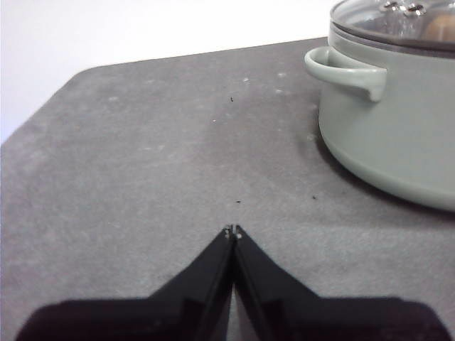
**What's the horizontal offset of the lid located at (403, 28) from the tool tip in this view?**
0.184 m right

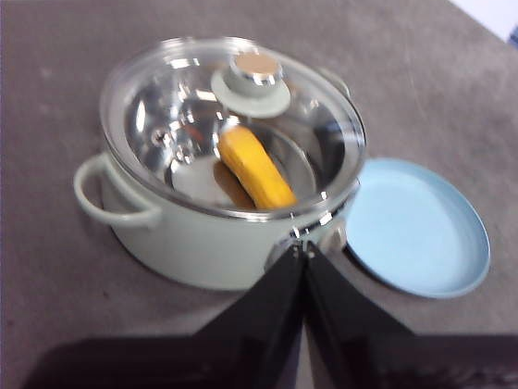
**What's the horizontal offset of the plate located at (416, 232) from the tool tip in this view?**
0.142 m right

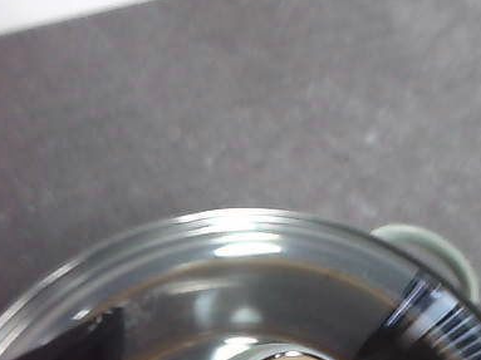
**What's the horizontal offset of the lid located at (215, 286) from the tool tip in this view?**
0.051 m left

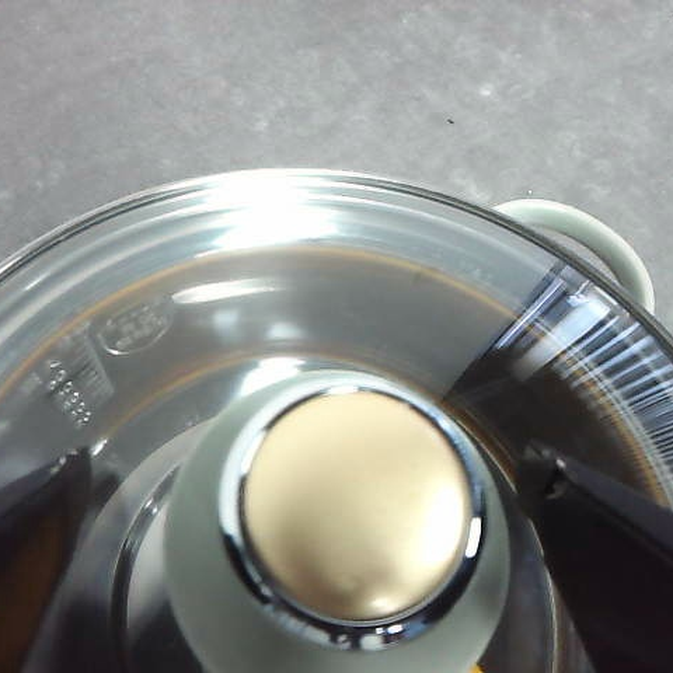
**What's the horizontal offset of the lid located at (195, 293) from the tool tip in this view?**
0.038 m left

